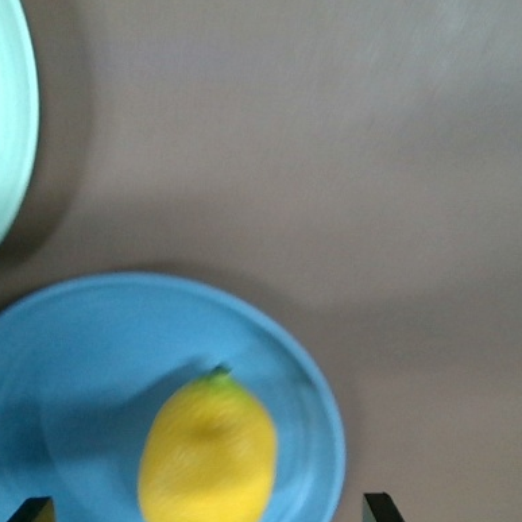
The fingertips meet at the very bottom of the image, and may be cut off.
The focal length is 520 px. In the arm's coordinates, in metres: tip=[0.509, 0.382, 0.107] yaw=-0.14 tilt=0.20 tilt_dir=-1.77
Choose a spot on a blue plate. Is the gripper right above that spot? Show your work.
Blue plate: pixel (51, 405)
Spot straight below the gripper: (219, 406)
Offset right in the picture ≈ -0.087 m
Offset up in the picture ≈ -0.018 m
Picture right, in the arm's axes = (cos(yaw), sin(yaw)) = (cos(-0.14), sin(-0.14)) = (0.990, -0.140)
Picture up, in the arm's axes = (-sin(yaw), cos(yaw)) = (0.140, 0.990)
Move = offset right × picture right + offset up × picture up = -0.087 × (0.990, -0.140) + (-0.018) × (0.140, 0.990) = (-0.089, -0.006) m
Goal = tip + move = (0.509, 0.382) + (-0.089, -0.006) = (0.420, 0.376) m
Length of the move = √((-0.089)² + (-0.006)²) = 0.089 m
Lined up (within 0.02 m)? 0.089 ≥ 0.02, so no
